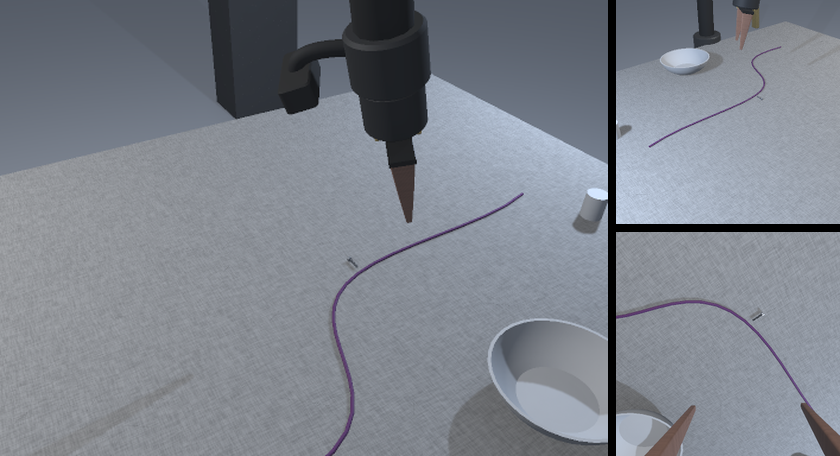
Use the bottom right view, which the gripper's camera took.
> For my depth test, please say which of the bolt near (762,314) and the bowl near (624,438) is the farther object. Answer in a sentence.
For the bolt near (762,314) versus the bowl near (624,438), the deeper object is the bowl.
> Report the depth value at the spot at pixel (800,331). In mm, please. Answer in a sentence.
The spot at pixel (800,331) appears at a camera distance of 247 mm.
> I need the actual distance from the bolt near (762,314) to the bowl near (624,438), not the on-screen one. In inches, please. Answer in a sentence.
distance from the bolt near (762,314) to the bowl near (624,438) is roughly 11.5 in
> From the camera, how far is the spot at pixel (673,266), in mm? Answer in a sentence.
In this image, the depth of the spot at pixel (673,266) is roughly 210 mm.
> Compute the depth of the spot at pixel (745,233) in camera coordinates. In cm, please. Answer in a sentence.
The range from the camera to the spot at pixel (745,233) is 19.9 cm.
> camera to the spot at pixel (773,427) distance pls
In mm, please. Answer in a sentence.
The distance from the camera to the spot at pixel (773,427) is 314 mm.
